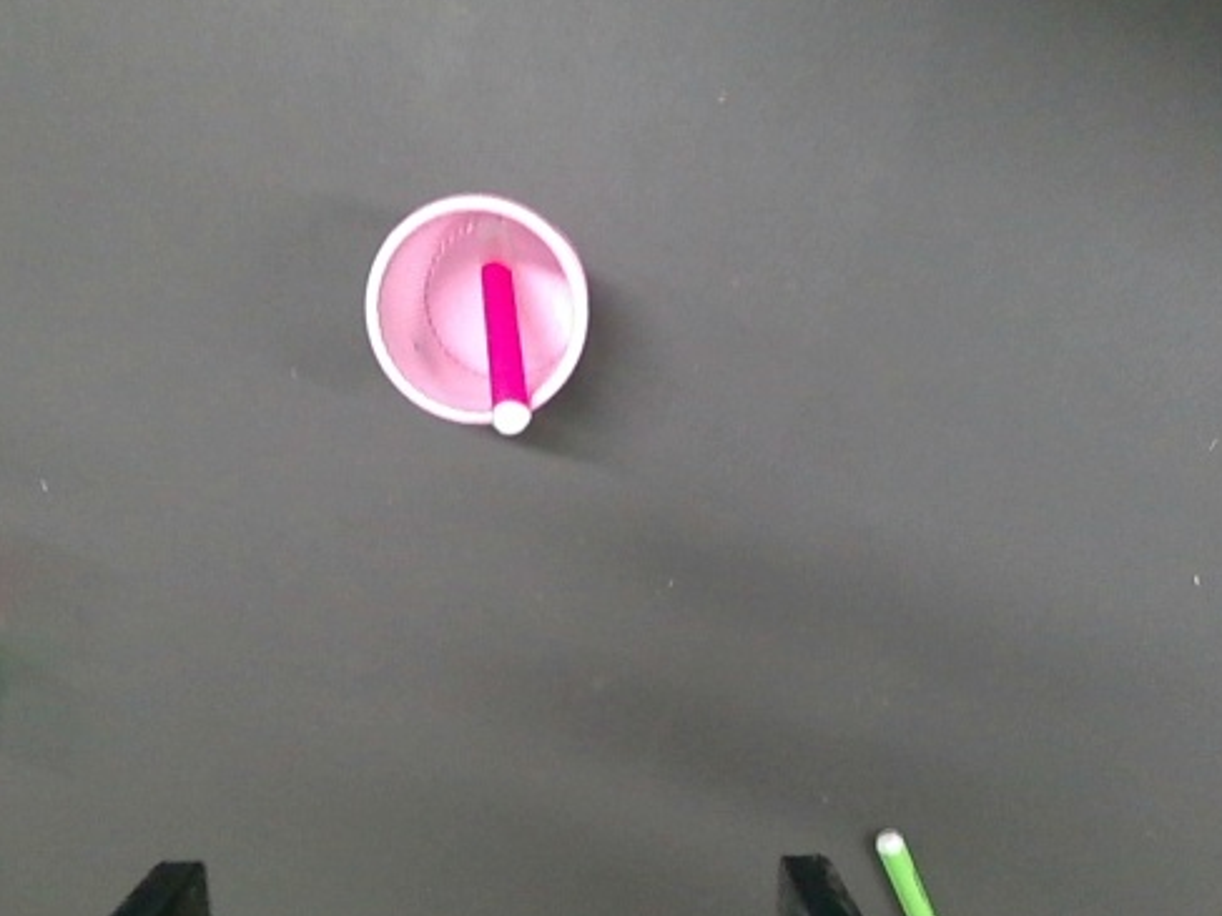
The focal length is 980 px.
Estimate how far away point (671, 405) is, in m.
0.50
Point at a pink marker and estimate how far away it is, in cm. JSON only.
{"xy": [510, 395], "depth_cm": 38.8}
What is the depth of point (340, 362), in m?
0.50
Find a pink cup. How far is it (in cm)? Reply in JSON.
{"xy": [427, 304], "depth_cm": 47.4}
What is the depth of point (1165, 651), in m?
0.52
